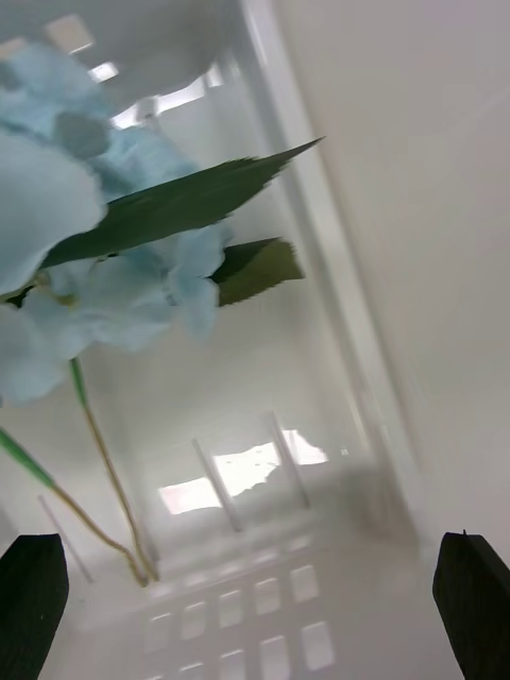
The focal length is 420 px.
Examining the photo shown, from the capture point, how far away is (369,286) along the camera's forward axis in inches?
9.84

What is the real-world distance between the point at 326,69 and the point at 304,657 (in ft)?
1.036

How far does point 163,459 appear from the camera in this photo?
10.33 inches

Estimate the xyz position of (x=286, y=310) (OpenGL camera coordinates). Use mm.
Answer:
(20, 17, -244)

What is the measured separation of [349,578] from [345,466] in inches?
2.59

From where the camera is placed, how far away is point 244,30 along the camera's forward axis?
0.621 ft

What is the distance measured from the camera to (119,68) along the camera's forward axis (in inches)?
8.17

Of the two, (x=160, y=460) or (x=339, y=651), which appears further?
(x=160, y=460)

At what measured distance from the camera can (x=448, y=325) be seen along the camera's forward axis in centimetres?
25.7

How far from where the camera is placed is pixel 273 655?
0.227 m

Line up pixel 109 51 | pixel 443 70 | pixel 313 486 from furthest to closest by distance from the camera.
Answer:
1. pixel 313 486
2. pixel 443 70
3. pixel 109 51

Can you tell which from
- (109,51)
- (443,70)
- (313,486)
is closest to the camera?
(109,51)

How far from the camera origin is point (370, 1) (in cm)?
21.4

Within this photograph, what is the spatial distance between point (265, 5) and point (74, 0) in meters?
0.079

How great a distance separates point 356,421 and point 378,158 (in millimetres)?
156

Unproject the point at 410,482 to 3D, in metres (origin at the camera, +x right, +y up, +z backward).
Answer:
(0.091, -0.082, -0.238)

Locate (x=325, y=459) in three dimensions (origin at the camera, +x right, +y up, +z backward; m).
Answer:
(0.047, -0.076, -0.266)

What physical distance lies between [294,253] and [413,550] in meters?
0.191

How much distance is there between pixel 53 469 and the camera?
10.29 inches

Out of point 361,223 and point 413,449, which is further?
point 413,449

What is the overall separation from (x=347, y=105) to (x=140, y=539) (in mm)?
294

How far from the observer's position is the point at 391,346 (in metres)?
0.259
